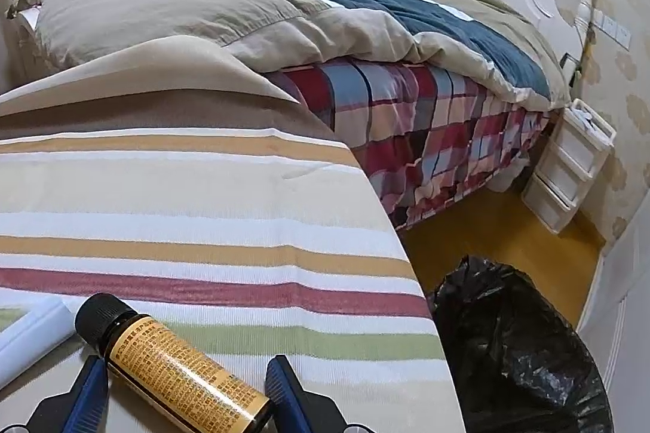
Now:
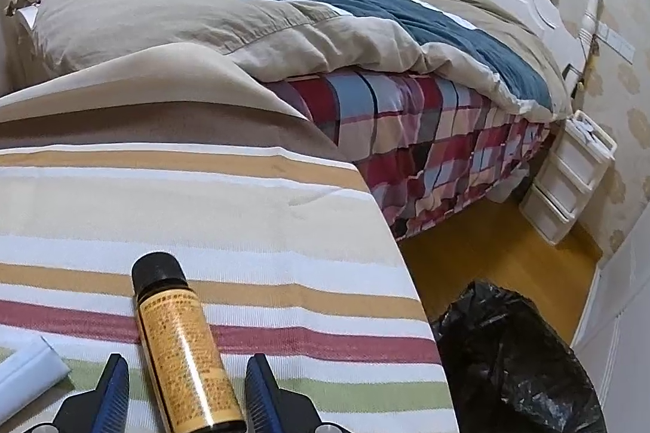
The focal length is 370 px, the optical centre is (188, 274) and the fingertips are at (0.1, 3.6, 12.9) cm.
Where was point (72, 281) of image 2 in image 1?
[83, 248]
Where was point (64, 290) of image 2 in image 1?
[75, 256]
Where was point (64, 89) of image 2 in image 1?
[69, 81]
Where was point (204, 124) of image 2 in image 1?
[202, 109]
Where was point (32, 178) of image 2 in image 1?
[43, 162]
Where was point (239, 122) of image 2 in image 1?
[235, 107]
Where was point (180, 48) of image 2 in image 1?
[178, 40]
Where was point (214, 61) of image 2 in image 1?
[211, 51]
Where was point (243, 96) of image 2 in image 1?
[239, 83]
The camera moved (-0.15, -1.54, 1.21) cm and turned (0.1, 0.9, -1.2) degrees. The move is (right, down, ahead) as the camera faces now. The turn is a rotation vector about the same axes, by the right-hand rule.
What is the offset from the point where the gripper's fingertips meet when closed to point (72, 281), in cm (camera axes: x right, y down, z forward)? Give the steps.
In image 1: (83, 248)
Lens distortion: small
Without the rotation = (83, 248) rotated by (-0.1, -0.9, 1.2) degrees = (77, 246)
Parallax in y = 246 - 281 = -35 px
Pixels from centre = 246 - 274 = -28 px
Depth = (focal length * move down - pixels from centre * move ahead) / parallax = (370 * (-1.54) - (-28) * 1.21) / (-35) = (-569.8 - (-33.88)) / (-35) = -535.92 / (-35) = 15.3 cm
Right of the camera: about -5.0 cm
Down from the camera: about 0.3 cm
From the fingertips = (right, down, depth) - fingertips = (-5.0, 0.3, 15.3) - (0.1, 3.6, 12.9) = (-5.1, -3.3, 2.4) cm
Would closing now pinch that exact spot? no
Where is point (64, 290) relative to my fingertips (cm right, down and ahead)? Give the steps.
In image 1: (75, 256)
Lens distortion: small
Without the rotation = (75, 256) rotated by (-0.1, -0.9, 1.2) degrees = (69, 254)
Parallax in y = 254 - 290 = -36 px
Pixels from centre = 254 - 274 = -20 px
Depth = (focal length * move down - pixels from centre * move ahead) / parallax = (370 * (-1.54) - (-20) * 1.21) / (-36) = (-569.8 - (-24.2)) / (-36) = -545.6 / (-36) = 15.2 cm
Right of the camera: about -5.3 cm
Down from the camera: about 0.7 cm
From the fingertips = (right, down, depth) - fingertips = (-5.3, 0.7, 15.2) - (0.1, 3.6, 12.9) = (-5.4, -2.9, 2.3) cm
Would closing now pinch that exact spot? no
